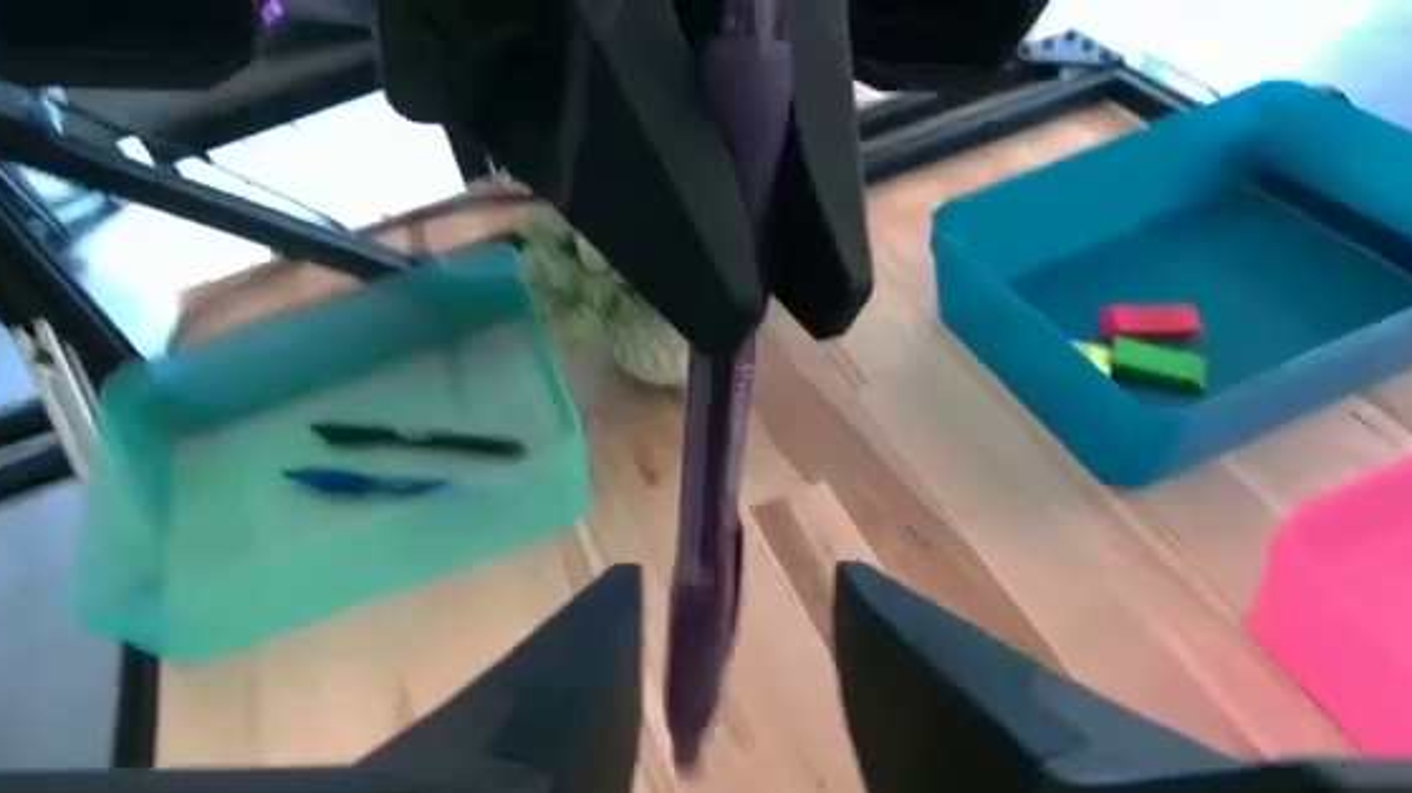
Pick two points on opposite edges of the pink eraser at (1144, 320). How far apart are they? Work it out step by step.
Actual span ≈ 5.4 cm
Edge pixels: (1100, 320), (1201, 320)
Span in pixels = 1201 − 1100 = 101 px
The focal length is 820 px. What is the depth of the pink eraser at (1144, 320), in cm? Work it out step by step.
Distance = focal length × actual span ÷ span in pixels = 820 × 5.4 ÷ 101 = 43.8 cm
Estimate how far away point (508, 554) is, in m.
0.436
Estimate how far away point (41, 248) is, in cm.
43.3
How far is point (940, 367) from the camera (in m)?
0.478
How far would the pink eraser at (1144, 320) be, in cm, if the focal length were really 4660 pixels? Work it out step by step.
Distance = focal length × actual span ÷ span in pixels = 4660 × 5.4 ÷ 101 = 249.1 cm
